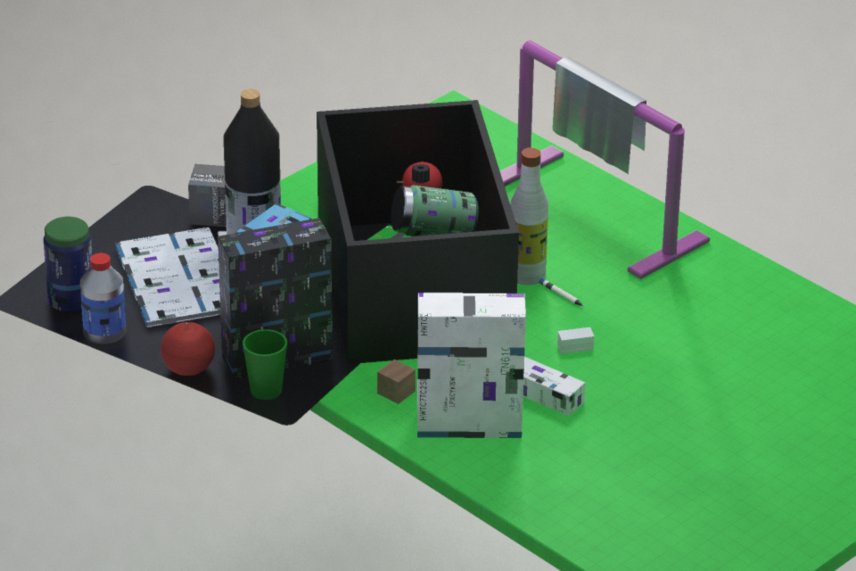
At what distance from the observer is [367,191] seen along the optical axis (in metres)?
5.05

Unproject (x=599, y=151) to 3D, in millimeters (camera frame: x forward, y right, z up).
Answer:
(5028, 276, 216)

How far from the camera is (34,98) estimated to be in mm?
7112

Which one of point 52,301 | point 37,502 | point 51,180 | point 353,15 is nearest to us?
point 52,301

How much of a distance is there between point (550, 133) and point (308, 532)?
1484 millimetres

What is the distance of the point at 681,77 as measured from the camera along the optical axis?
7214 mm

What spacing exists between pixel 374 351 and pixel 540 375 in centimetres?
26.5

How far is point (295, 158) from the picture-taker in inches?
272.38

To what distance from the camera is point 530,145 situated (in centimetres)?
519.9

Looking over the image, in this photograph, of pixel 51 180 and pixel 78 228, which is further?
pixel 51 180

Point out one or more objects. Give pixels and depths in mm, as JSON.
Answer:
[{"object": "box", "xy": [276, 291], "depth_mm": 4686}, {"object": "gear", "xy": [421, 173], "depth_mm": 4920}]

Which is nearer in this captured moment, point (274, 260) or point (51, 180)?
point (274, 260)

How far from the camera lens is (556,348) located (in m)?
4.83

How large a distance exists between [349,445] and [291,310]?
1.40 meters

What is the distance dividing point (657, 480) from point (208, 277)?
84.2 cm

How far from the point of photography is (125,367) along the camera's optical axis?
20.620 ft

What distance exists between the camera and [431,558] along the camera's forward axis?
19.067 ft

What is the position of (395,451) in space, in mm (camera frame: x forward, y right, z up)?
(4618, -48, -244)
